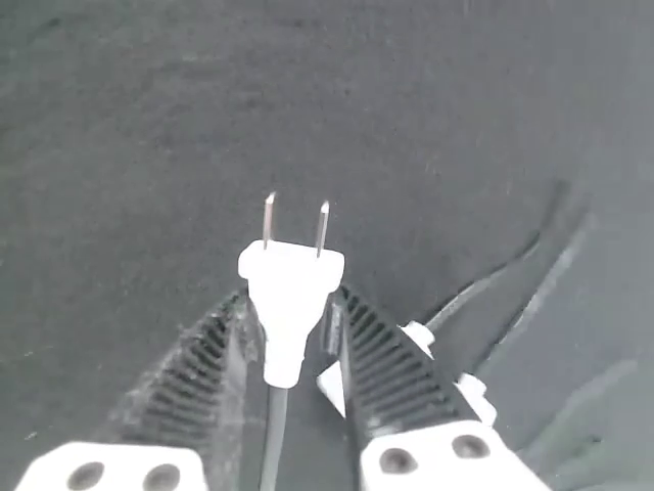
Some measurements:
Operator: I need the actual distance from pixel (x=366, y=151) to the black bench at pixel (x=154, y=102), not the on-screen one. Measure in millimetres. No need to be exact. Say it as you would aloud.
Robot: ninety-five millimetres
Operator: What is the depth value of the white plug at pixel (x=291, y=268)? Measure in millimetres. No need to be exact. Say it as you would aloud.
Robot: one hundred sixteen millimetres
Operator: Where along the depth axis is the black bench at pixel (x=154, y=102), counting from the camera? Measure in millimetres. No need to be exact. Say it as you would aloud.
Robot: one hundred seventy-nine millimetres
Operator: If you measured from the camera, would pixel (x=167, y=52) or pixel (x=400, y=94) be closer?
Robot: pixel (x=167, y=52)
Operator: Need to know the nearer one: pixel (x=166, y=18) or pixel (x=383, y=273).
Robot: pixel (x=166, y=18)
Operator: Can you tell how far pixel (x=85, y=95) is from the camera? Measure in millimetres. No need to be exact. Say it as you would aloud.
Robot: one hundred sixty-nine millimetres
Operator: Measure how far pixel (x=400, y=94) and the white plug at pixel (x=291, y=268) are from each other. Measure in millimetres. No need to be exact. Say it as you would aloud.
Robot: one hundred thirty-seven millimetres
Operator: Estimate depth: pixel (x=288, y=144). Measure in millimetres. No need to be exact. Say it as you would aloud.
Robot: two hundred four millimetres
